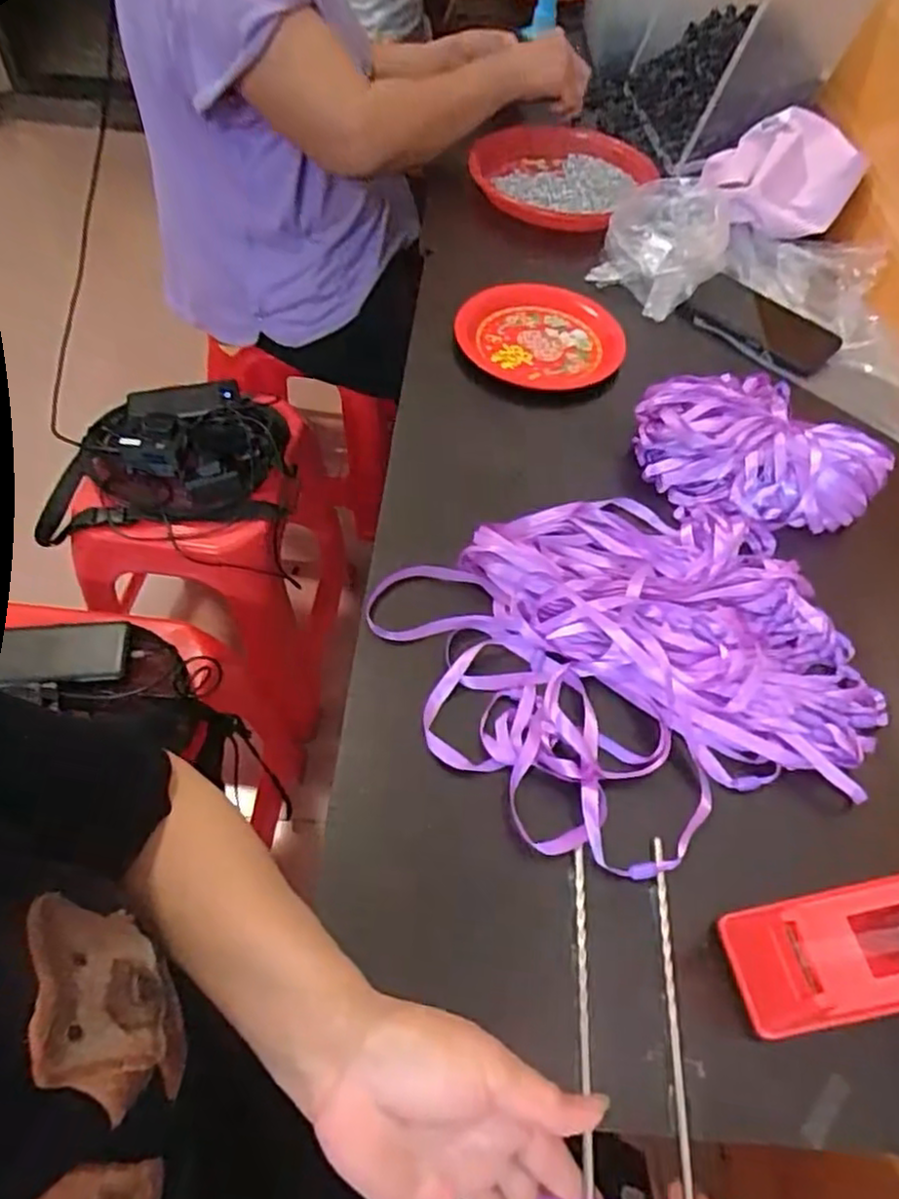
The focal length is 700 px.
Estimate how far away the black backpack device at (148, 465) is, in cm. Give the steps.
Opposite edges: (46, 502), (293, 473)
True size: about 35.1 cm
Size in the image = sqrt((293 - 46)^2 + (502 - 473)^2) = 249 px
Depth = focal length * true size / size in the image = 700 * 35.1 / 249 = 98.7 cm
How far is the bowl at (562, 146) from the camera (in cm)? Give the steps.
Opposite edges: (467, 158), (659, 177)
True size: about 25.7 cm
Size in the image = sqrt((659 - 467)^2 + (177 - 158)^2) = 193 px
Depth = focal length * true size / size in the image = 700 * 25.7 / 193 = 93.2 cm
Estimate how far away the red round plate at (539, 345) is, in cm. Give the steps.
Opposite edges: (453, 321), (625, 356)
True size: about 18.1 cm
Size in the image = sqrt((625 - 453)^2 + (356 - 321)^2) = 176 px
Depth = focal length * true size / size in the image = 700 * 18.1 / 176 = 72.0 cm
